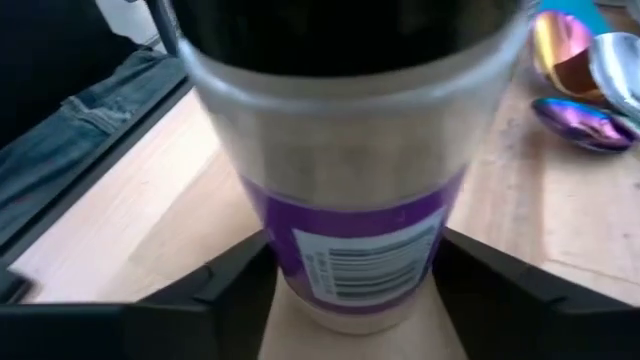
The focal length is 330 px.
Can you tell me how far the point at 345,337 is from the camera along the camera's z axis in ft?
0.33

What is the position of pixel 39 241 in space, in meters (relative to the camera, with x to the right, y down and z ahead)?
(-0.118, 0.025, 0.134)

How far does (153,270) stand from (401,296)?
0.09 m

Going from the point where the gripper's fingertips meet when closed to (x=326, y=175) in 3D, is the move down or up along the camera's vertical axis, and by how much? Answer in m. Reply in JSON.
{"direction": "up", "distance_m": 0.019}

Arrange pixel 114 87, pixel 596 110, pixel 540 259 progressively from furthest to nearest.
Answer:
pixel 114 87, pixel 596 110, pixel 540 259

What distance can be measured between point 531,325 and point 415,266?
2.5 cm

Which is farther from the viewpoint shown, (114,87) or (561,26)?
(114,87)

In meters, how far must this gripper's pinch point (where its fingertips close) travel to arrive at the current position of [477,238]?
0.05

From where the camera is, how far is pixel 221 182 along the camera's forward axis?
0.473ft

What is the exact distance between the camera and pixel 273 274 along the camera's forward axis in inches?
3.73

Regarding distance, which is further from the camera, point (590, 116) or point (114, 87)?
point (114, 87)

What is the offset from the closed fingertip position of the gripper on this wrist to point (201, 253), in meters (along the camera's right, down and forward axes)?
(-0.056, 0.009, 0.014)

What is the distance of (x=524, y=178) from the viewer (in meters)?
0.13

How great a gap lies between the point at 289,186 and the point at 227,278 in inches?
1.07

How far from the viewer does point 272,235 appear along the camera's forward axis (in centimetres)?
7.4

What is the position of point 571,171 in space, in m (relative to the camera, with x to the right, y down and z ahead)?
(0.101, -0.004, 0.129)

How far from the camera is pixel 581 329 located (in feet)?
0.16

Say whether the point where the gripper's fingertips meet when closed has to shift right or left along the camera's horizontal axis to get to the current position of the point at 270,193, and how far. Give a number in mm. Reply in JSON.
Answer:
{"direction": "left", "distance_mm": 20}

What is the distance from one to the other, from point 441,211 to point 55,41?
1.840 feet

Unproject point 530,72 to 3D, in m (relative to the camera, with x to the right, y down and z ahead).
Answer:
(0.111, -0.058, 0.170)

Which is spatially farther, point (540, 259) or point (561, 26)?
point (561, 26)

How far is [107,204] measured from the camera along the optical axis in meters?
0.14

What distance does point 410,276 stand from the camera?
0.257ft

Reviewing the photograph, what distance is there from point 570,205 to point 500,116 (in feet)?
0.17

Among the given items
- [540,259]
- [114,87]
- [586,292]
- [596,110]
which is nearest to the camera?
[586,292]

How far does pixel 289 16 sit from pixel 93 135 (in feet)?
1.42

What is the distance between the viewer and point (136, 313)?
0.04 metres
